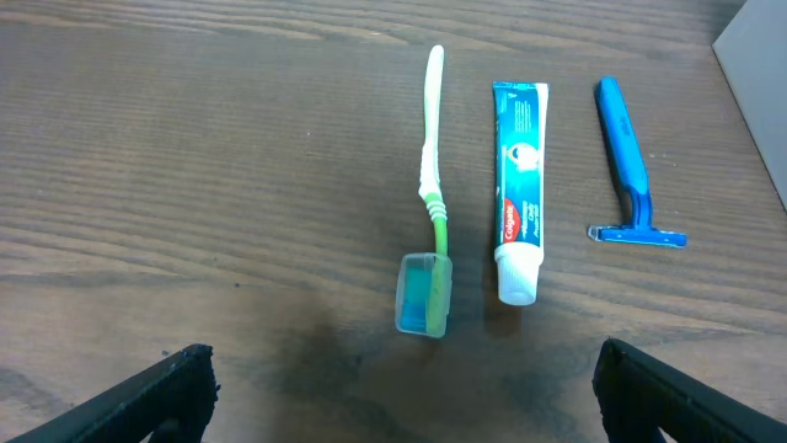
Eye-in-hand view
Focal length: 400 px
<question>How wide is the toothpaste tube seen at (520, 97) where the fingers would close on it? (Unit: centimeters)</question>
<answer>around 2.2 cm</answer>
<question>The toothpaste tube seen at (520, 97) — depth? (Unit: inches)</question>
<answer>around 9.2 in</answer>
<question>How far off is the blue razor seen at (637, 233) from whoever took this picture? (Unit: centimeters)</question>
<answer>around 19.4 cm</answer>
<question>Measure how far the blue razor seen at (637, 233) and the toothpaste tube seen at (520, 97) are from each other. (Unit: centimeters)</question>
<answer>around 9.8 cm</answer>
